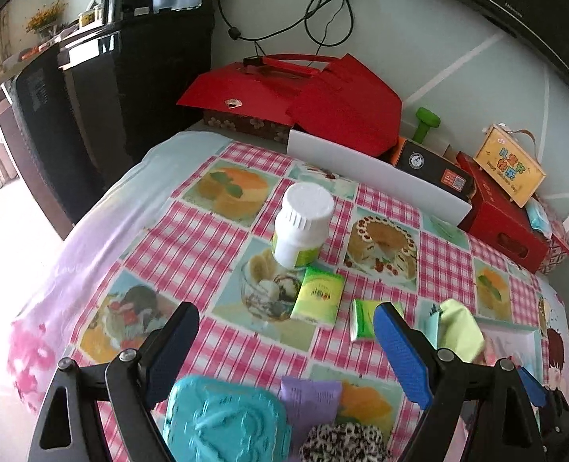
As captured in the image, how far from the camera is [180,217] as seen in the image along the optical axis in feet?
1.044

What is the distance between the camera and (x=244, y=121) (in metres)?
0.602

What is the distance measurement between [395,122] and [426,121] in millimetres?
186

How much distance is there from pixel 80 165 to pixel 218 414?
0.644 meters

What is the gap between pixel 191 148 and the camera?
41.8 centimetres

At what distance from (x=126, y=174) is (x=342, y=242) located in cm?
38.1

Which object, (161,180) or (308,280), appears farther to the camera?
(161,180)

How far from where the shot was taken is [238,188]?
14.45 inches

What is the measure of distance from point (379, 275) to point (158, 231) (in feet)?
0.992

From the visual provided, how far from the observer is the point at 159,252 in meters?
0.278

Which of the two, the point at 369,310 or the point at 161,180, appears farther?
the point at 161,180

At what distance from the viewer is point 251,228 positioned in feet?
1.068

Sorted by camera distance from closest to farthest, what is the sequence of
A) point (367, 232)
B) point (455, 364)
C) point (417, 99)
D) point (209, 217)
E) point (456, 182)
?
1. point (455, 364)
2. point (209, 217)
3. point (367, 232)
4. point (456, 182)
5. point (417, 99)

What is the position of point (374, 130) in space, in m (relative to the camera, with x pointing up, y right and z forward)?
(0.183, 0.163, 0.396)

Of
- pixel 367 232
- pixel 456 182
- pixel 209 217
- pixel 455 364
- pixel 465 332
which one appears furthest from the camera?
pixel 456 182

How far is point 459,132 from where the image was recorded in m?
0.545

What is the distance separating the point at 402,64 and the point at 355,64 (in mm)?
142

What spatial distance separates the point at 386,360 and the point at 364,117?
1.284 ft

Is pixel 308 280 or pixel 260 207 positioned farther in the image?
pixel 260 207

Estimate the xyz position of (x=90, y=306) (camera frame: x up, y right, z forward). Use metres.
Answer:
(-0.088, -0.234, 0.214)

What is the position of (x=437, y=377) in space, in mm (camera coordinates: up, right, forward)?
(-48, 51, 59)

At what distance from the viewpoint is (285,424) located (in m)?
0.127

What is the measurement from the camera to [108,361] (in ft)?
0.607
